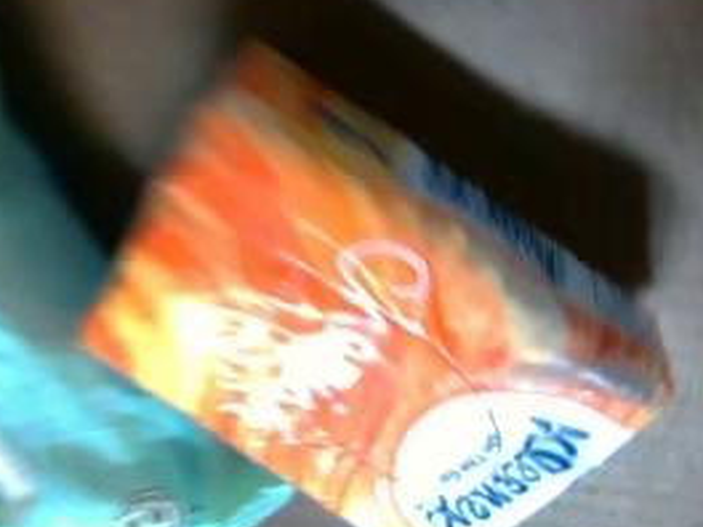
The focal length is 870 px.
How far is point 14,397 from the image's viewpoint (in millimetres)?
125

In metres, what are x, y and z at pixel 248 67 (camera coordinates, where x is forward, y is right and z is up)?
(0.120, -0.015, 0.027)

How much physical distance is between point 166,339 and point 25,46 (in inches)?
2.21

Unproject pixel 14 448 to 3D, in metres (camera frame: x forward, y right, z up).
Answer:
(0.129, -0.053, -0.029)

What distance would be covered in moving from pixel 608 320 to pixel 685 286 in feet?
0.087

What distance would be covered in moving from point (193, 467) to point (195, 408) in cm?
2.3

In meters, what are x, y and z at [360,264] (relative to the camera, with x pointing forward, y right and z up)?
(0.116, 0.001, 0.000)

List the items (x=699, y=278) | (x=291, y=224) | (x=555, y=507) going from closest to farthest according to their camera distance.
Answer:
(x=291, y=224) < (x=699, y=278) < (x=555, y=507)

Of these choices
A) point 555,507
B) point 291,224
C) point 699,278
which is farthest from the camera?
point 555,507

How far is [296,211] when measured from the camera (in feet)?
0.375

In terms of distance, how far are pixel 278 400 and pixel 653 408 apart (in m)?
0.051

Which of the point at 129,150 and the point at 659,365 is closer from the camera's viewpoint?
the point at 659,365

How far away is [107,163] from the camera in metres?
0.148

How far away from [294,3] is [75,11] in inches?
1.41

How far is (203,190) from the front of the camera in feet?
0.378

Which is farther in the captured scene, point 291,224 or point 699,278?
point 699,278

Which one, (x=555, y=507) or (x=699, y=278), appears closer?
(x=699, y=278)

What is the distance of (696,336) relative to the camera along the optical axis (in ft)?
0.474

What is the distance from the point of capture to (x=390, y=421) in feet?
0.414

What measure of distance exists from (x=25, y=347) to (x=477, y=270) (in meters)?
0.067

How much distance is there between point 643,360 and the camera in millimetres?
120

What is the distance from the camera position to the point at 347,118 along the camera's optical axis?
121 millimetres

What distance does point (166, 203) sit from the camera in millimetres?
117
